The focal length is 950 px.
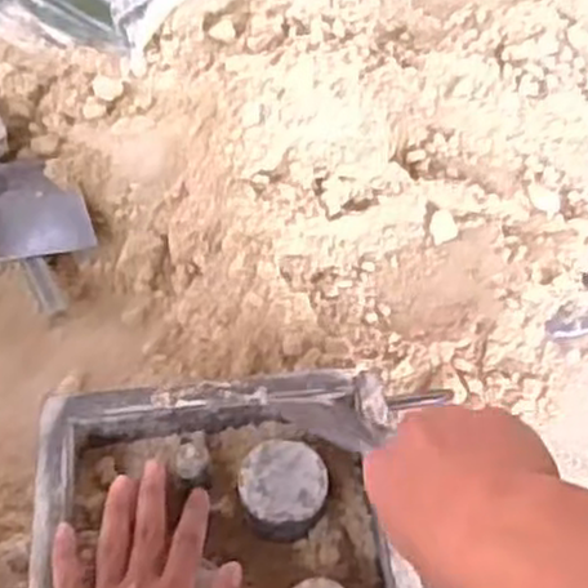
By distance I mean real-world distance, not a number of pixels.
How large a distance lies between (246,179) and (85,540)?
35.7cm

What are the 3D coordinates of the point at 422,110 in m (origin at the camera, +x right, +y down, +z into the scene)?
(0.132, -0.190, 0.965)

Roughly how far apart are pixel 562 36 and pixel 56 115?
0.557 metres

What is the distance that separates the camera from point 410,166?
0.948 metres

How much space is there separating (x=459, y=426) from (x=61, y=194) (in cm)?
57.8

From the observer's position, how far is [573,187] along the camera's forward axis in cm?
94.0

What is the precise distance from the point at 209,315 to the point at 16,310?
0.571 feet

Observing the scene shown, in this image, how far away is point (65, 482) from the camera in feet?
2.148

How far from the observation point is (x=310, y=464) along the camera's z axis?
654 millimetres

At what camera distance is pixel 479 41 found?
1033 mm

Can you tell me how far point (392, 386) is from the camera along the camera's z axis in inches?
32.26

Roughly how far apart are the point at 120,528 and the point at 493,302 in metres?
0.392

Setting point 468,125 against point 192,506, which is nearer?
point 192,506

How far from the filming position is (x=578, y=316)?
2.811ft

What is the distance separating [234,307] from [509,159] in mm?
333

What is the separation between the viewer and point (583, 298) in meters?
0.864

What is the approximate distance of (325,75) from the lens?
2.952ft

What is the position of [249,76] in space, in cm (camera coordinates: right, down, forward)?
(-4.2, -20.8, 90.1)

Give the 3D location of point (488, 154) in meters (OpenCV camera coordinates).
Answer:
(0.199, -0.144, 0.961)
